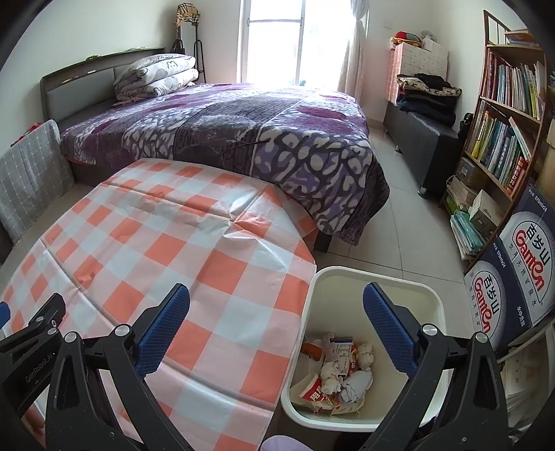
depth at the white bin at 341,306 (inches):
13.7
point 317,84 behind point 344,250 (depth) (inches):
53.4
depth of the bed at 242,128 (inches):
19.8
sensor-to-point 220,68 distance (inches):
81.9
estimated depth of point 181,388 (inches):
6.4
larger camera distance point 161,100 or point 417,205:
point 161,100
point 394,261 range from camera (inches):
25.9
